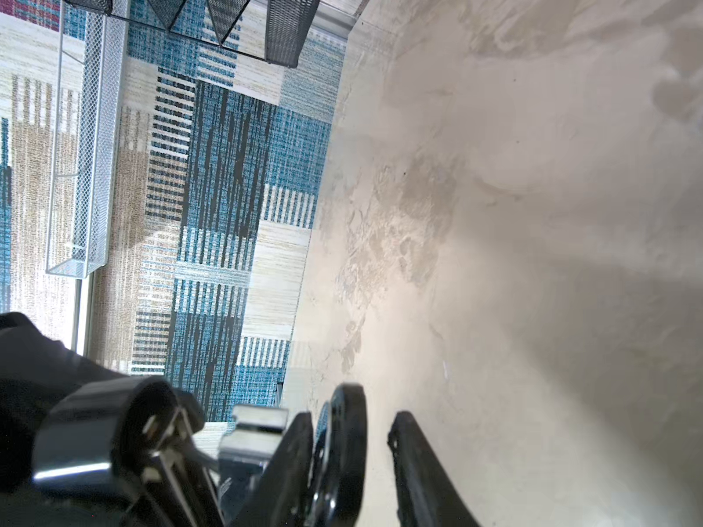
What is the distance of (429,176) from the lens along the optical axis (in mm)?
202

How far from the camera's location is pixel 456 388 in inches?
5.93

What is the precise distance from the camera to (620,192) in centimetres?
9.3

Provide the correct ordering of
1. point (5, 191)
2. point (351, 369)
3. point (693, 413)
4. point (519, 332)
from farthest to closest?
point (5, 191)
point (351, 369)
point (519, 332)
point (693, 413)

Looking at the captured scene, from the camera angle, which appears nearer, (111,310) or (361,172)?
(361,172)

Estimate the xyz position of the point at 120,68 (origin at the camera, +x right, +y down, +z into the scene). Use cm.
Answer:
(-37.0, -29.3, 47.4)

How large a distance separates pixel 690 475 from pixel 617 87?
10.7 centimetres

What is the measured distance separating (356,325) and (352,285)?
0.043 m

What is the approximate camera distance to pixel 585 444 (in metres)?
0.093

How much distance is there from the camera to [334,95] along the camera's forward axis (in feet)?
1.979

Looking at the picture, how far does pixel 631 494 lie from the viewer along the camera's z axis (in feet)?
0.268

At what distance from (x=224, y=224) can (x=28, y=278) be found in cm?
34.3

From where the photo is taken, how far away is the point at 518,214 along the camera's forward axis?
0.129 m

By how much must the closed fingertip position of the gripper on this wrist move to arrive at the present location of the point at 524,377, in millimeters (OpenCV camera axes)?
(68, -7, 21)

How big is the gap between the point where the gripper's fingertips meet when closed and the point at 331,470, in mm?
18

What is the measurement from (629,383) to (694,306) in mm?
25

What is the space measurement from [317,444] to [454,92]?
0.195 metres

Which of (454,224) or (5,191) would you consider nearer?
(454,224)

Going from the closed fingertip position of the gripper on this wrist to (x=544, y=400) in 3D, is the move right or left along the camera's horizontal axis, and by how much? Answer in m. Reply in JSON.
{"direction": "right", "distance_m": 0.070}

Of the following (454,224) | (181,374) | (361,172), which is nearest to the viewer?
(454,224)

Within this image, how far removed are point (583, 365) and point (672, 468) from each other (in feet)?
0.094

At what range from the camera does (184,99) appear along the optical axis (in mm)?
535

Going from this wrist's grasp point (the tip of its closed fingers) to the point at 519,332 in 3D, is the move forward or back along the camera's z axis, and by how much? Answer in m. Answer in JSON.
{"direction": "forward", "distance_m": 0.026}

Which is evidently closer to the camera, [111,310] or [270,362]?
[111,310]

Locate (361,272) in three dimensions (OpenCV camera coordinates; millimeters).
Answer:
(10, 8, 297)

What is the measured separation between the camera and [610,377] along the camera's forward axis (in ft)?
0.293

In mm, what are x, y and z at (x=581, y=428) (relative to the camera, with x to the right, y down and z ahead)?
(74, 50, 95)
